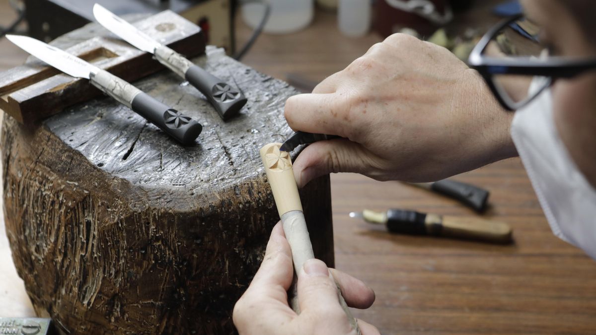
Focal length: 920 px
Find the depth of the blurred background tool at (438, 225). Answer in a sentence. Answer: The camera sees the blurred background tool at (438, 225) at a depth of 79.2 centimeters.
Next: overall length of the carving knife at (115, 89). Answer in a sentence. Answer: At its longest, the carving knife at (115, 89) measures roughly 15.2 centimeters.
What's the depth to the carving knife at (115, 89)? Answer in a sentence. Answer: In this image, the depth of the carving knife at (115, 89) is roughly 65.3 centimeters.
